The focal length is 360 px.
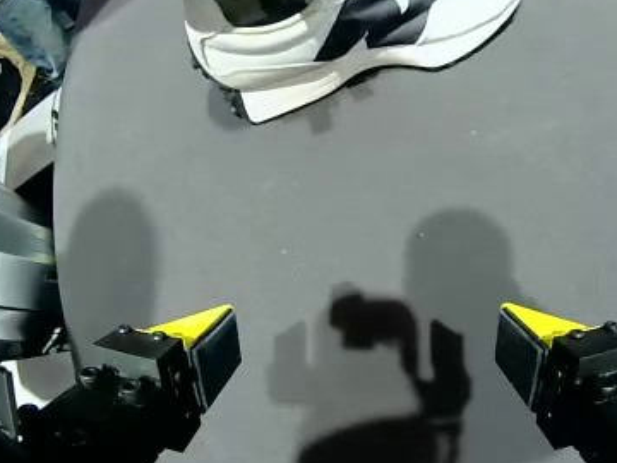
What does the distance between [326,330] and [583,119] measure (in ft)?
0.858

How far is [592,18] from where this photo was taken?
0.748 ft

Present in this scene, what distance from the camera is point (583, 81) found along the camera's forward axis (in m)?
0.225

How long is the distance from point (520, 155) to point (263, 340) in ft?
0.768

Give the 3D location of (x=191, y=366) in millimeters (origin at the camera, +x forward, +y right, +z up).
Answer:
(88, -32, -36)

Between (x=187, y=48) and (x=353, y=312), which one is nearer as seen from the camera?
(x=353, y=312)

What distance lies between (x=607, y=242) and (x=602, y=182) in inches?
1.89

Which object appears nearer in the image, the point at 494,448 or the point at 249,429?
the point at 494,448

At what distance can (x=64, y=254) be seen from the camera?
0.321 metres

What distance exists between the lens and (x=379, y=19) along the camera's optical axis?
0.214 metres

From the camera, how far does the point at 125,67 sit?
349 millimetres

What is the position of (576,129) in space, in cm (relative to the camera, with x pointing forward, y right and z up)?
(22.2, 21.1, 7.6)

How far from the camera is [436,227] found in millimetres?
240

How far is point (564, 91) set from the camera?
229 millimetres

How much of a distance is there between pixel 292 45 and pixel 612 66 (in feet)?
0.946

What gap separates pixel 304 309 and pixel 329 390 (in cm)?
6.1

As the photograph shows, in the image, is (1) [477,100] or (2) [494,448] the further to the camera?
(1) [477,100]

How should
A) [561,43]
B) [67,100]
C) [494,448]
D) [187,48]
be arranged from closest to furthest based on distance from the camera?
[494,448] → [561,43] → [187,48] → [67,100]

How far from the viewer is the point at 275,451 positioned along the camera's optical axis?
239mm

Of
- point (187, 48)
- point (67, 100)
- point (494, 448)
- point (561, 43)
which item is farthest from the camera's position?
point (67, 100)

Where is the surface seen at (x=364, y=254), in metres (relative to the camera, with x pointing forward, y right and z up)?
(0.250, 0.038, -0.016)

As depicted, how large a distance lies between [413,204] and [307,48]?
5.19 inches

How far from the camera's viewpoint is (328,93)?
27.8 centimetres
